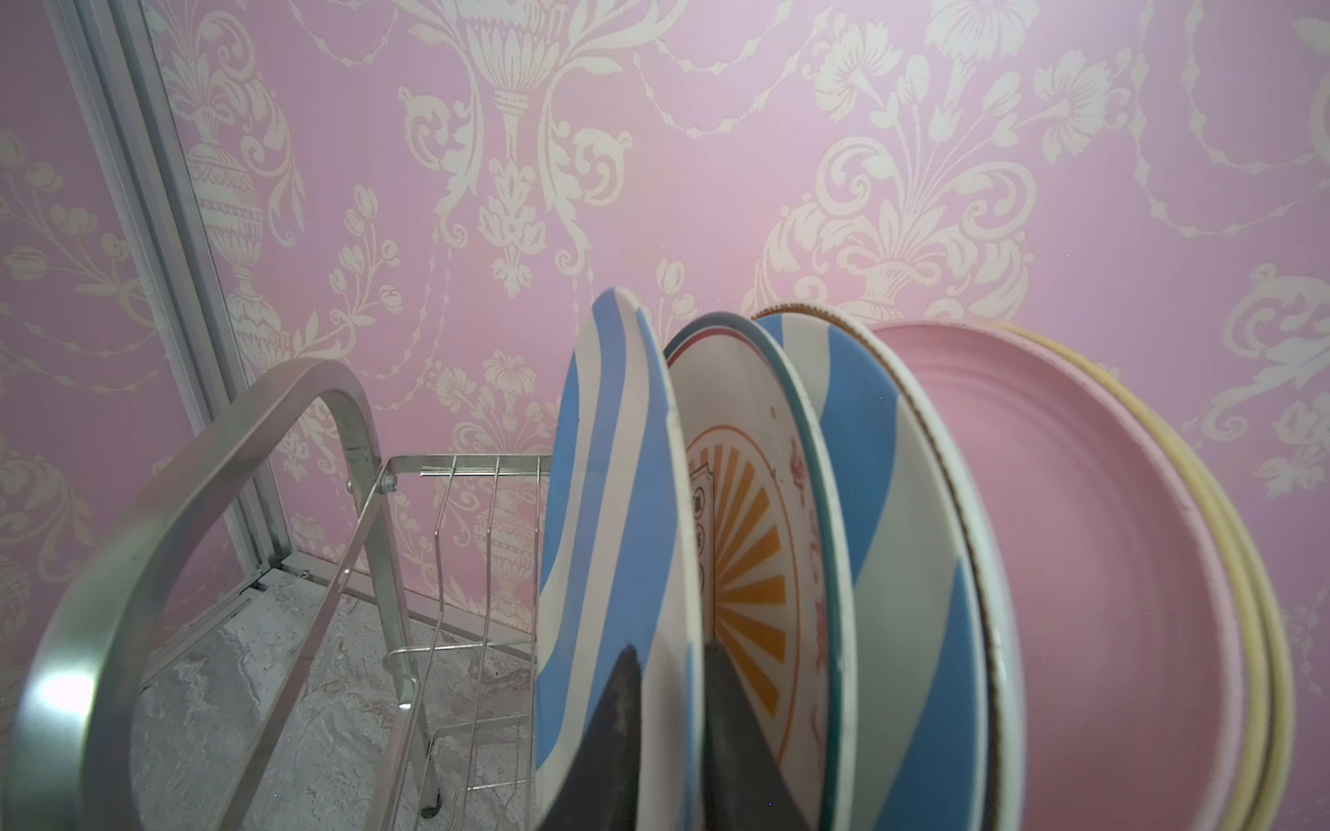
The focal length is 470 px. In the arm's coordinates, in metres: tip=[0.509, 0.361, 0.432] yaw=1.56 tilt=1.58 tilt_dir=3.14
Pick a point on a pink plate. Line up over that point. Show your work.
Pink plate: at (1079, 538)
Spot straight below the gripper: (663, 672)
Gap right in the picture ≈ 0.129 m
Gap up in the picture ≈ 0.049 m
Picture right, in the arm's axes = (cos(yaw), sin(yaw)) = (cos(1.56), sin(1.56)) = (0.011, 1.000)
Picture up, in the arm's axes = (-sin(yaw), cos(yaw)) = (-1.000, 0.011)
Move = gap right × picture right + gap up × picture up = 0.129 × (0.011, 1.000) + 0.049 × (-1.000, 0.011) = (-0.048, 0.130) m
Target = tip + move = (0.509, 0.361) + (-0.048, 0.130) = (0.461, 0.491) m
Length of the move = √((-0.048)² + 0.130²) = 0.139 m
Lined up to begin with (within 0.02 m)? 0.139 ≥ 0.02, so no
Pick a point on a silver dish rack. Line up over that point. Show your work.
Silver dish rack: at (216, 467)
Spot straight below the gripper: (663, 672)
Gap right in the picture ≈ -0.120 m
Gap up in the picture ≈ 0.043 m
Picture right, in the arm's axes = (cos(yaw), sin(yaw)) = (cos(1.56), sin(1.56)) = (0.011, 1.000)
Picture up, in the arm's axes = (-sin(yaw), cos(yaw)) = (-1.000, 0.011)
Move = gap right × picture right + gap up × picture up = -0.120 × (0.011, 1.000) + 0.043 × (-1.000, 0.011) = (-0.044, -0.120) m
Target = tip + move = (0.509, 0.361) + (-0.044, -0.120) = (0.465, 0.241) m
Length of the move = √((-0.044)² + (-0.120)²) = 0.128 m
Lined up to begin with (within 0.02 m)? 0.128 ≥ 0.02, so no
